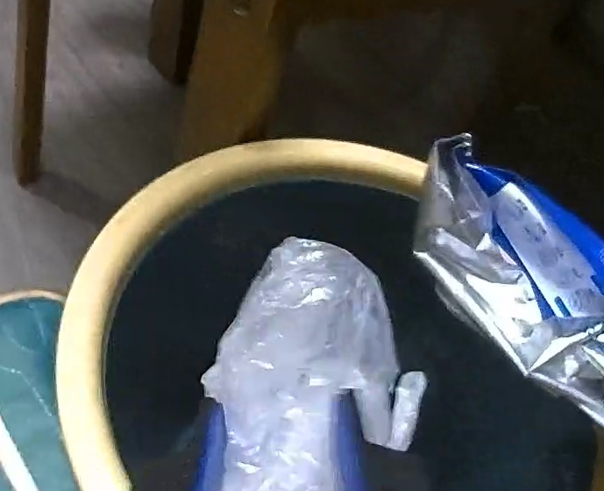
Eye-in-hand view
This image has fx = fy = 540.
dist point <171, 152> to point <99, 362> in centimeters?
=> 50.8
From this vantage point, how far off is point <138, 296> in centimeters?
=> 22.3
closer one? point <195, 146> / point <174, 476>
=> point <174, 476>
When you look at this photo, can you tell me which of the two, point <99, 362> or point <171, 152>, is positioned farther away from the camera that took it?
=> point <171, 152>
